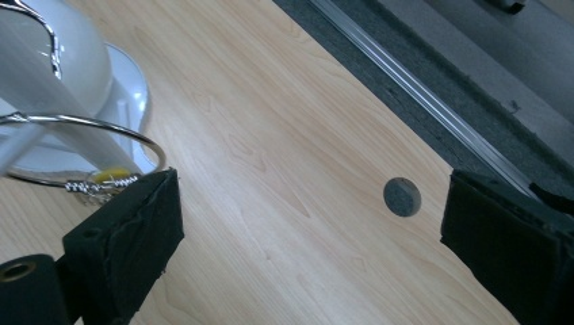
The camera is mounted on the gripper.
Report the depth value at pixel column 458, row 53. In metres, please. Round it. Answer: 1.30
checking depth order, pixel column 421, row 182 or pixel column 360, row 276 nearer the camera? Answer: pixel column 360, row 276
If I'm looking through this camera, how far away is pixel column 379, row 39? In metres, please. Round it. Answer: 1.25
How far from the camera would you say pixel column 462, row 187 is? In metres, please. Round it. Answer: 0.08
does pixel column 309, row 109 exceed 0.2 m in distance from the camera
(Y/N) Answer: Y
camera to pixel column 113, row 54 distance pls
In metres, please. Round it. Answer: 0.35
